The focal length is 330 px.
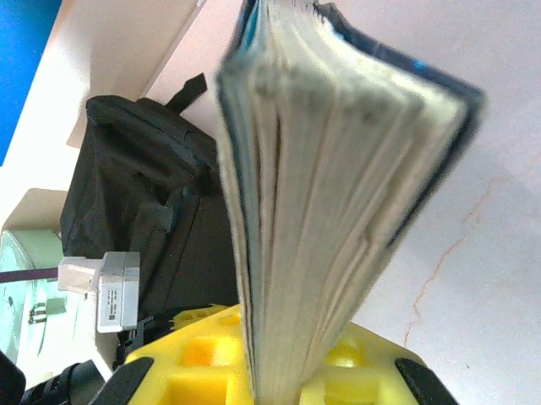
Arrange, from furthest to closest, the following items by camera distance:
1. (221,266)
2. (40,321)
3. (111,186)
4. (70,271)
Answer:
1. (40,321)
2. (111,186)
3. (221,266)
4. (70,271)

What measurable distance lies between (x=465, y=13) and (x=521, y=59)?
0.052 metres

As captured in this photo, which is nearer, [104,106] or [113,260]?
[113,260]

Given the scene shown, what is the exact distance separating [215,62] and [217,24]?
0.047 m

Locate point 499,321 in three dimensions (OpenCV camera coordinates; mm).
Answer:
(150, 78, 214)

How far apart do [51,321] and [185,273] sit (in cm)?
43.2

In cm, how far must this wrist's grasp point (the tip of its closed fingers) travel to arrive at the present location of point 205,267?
26.6

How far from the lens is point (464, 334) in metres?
0.226

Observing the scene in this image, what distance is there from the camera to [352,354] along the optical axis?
0.072 meters

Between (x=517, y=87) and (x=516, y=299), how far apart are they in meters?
0.135

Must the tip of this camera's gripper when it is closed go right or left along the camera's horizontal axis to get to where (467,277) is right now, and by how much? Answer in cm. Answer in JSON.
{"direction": "right", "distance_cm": 13.5}

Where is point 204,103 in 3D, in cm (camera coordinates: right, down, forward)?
(-8.0, -12.4, 41.5)

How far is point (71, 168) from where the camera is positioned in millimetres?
631

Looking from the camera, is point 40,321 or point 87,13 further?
point 40,321

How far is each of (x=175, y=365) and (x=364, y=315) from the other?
0.239 metres

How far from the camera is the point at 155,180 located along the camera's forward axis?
375mm

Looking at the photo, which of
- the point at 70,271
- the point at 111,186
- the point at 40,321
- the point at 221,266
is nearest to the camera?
the point at 70,271

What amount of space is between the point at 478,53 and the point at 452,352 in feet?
0.681

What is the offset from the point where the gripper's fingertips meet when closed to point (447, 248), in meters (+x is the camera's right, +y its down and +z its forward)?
(0.125, -0.001, 0.140)

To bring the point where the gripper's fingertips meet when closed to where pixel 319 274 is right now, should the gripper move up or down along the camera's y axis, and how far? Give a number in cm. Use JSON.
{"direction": "up", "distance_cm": 2.2}

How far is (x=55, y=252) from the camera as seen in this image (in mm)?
660

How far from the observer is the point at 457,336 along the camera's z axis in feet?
0.752

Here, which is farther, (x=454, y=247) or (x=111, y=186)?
(x=111, y=186)

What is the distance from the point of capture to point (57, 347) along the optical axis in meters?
0.649

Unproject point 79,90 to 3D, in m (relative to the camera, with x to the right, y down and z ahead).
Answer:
(-0.286, -0.169, 0.497)

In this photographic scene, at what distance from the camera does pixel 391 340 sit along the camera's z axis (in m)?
0.259

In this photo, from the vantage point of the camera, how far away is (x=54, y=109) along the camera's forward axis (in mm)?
507
